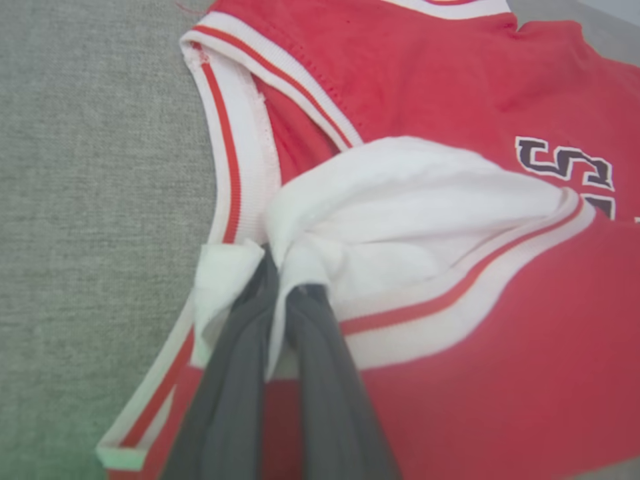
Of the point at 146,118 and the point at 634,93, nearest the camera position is the point at 146,118.
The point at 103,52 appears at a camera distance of 0.118 m.
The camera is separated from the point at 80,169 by 0.099 m.
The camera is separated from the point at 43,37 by 0.113 m.
